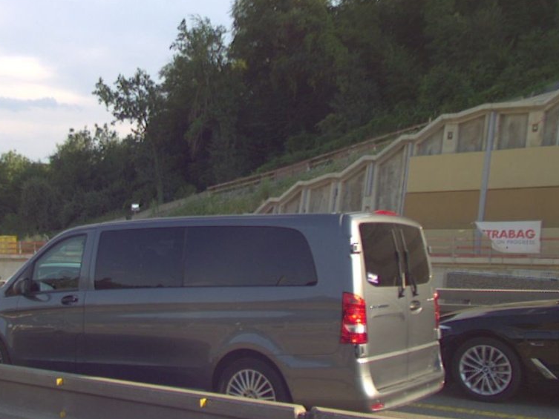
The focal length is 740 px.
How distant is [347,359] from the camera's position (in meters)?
5.59

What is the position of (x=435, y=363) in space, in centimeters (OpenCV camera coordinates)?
(107, 107, 547)

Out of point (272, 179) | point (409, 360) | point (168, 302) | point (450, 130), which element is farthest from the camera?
point (272, 179)

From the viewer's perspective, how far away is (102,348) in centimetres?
689

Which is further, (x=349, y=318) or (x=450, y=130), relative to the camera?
(x=450, y=130)

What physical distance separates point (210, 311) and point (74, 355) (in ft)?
5.87

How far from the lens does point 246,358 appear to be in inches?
234

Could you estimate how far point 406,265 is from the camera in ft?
18.1

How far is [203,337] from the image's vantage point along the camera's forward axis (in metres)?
6.29

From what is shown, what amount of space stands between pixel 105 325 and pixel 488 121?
46.0 metres

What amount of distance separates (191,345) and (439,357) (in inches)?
81.0

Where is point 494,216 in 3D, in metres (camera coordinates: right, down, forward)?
(12.73, 0.52, 48.55)

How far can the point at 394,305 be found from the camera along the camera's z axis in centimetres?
546

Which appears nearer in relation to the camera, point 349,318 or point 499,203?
point 349,318

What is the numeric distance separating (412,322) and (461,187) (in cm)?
4573

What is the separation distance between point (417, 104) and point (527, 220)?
35.0 m

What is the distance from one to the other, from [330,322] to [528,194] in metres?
44.6

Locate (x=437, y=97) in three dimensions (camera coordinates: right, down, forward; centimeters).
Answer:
(1526, -1076, 7930)

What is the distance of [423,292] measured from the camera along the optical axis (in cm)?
548

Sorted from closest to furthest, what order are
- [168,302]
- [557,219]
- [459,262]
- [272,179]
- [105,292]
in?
[459,262] → [168,302] → [105,292] → [557,219] → [272,179]

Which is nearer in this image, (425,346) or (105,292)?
(425,346)

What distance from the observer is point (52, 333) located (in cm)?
719

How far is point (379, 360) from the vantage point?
5.47m
